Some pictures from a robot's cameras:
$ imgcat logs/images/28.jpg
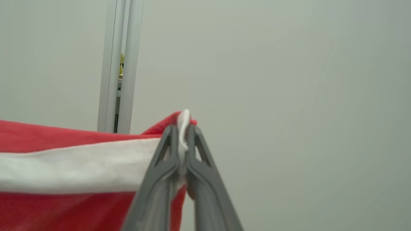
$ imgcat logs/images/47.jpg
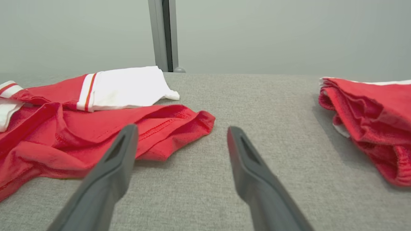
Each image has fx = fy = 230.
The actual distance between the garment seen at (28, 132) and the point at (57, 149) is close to 4.6 cm.
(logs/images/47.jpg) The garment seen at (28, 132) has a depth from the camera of 19.4 cm.
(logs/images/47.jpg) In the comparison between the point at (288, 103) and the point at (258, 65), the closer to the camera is the point at (288, 103).
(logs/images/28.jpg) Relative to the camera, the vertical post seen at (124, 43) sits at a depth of 51.8 cm.
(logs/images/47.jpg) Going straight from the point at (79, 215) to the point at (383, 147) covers 22.9 cm.
